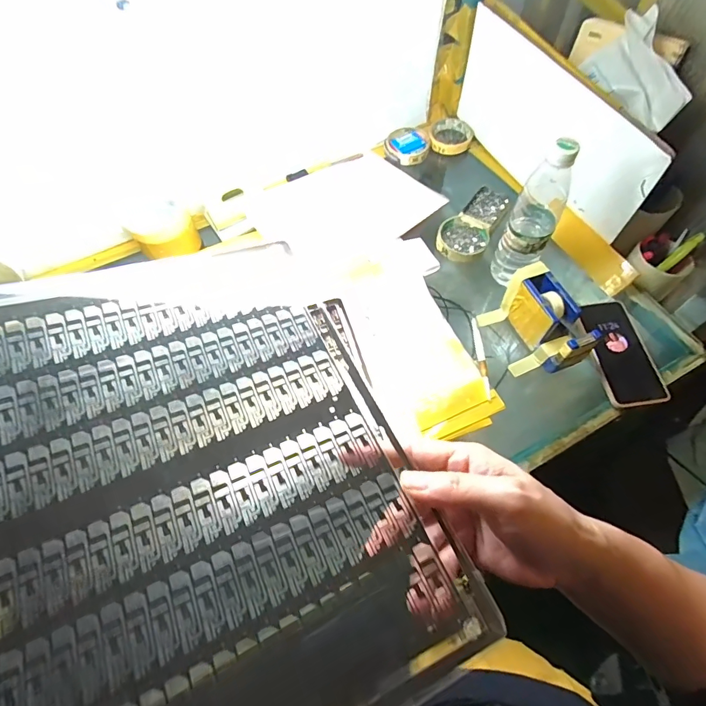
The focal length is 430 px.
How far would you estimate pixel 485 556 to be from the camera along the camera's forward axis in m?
0.26

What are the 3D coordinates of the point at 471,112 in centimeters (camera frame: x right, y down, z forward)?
(26.0, -52.7, 93.4)

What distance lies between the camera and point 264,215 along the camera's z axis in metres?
0.71

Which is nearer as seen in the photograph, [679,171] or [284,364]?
[284,364]

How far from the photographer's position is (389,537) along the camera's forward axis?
0.755 feet

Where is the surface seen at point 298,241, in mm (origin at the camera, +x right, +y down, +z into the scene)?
(-88, -182, 697)

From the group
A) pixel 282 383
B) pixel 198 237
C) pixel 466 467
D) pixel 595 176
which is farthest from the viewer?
pixel 198 237

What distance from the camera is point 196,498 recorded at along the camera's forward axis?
0.29m

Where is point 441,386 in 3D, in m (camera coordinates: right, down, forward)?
(0.120, 0.046, 0.580)

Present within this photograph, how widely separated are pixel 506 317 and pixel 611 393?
0.18 meters

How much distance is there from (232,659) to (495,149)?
98.7 centimetres

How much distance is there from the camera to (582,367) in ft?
2.23

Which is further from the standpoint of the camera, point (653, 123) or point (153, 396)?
point (653, 123)

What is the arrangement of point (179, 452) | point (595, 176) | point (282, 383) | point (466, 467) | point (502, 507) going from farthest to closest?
point (595, 176) → point (282, 383) → point (179, 452) → point (466, 467) → point (502, 507)

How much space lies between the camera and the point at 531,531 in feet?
0.75

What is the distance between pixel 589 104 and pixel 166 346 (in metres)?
0.67

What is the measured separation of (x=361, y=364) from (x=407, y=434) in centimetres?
12.0

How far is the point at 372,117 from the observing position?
887mm

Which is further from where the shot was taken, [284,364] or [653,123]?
[653,123]

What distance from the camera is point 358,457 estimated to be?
0.25m

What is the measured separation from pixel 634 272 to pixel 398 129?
20.28 inches

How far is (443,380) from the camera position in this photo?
23.05 inches

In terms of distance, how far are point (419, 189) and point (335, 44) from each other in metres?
0.32
